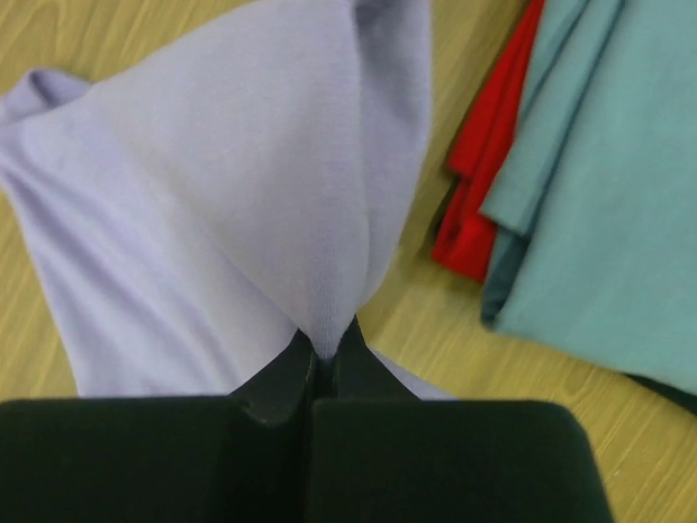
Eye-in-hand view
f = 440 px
what is distance of point column 424, row 179 to the camera
No need to be exact.
262 mm
How far do you reckon point column 198, row 208 is from point column 553, row 64? No need to be exact.
192 mm
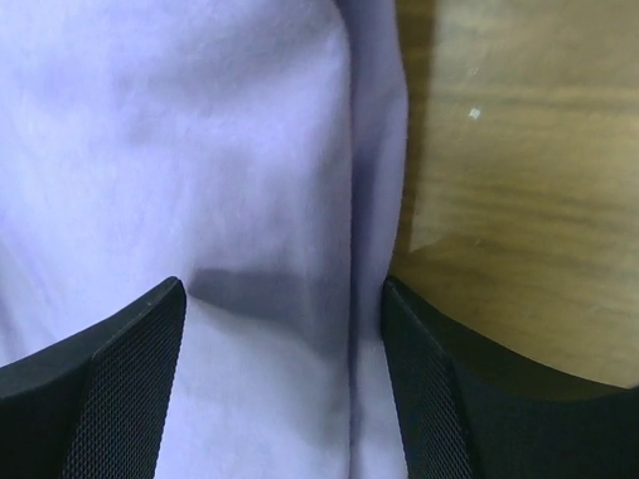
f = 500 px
what is distance of point column 29, row 212 to the camera
No need to be exact.
191 mm
How far do you reckon point column 71, row 446 is from point column 349, row 259? No need to be exact.
83 mm
